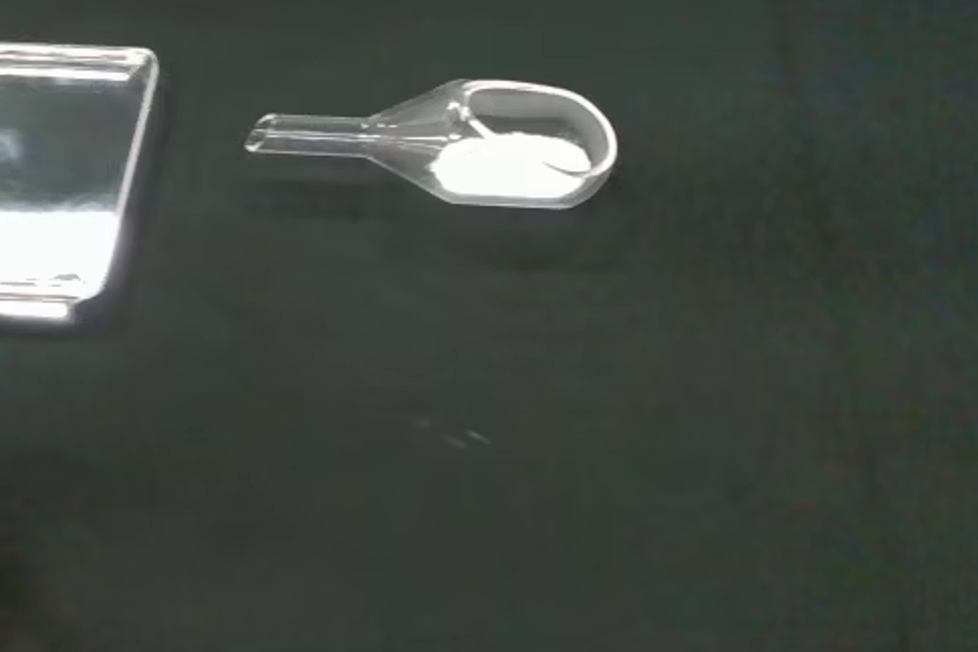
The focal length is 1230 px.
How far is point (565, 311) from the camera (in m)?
0.336
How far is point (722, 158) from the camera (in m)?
0.365
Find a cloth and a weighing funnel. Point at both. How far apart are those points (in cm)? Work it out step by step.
Cloth: at (628, 503), depth: about 30.4 cm
Weighing funnel: at (414, 144), depth: about 35.6 cm
Difference in the image plane: about 10.9 cm
Depth difference = 35.6 - 30.4 = 5.2 cm
Distance = sqrt(difference in the image plane^2 + depth difference^2) = sqrt(10.9^2 + 5.2^2) = 12.1 cm
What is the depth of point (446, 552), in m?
0.298
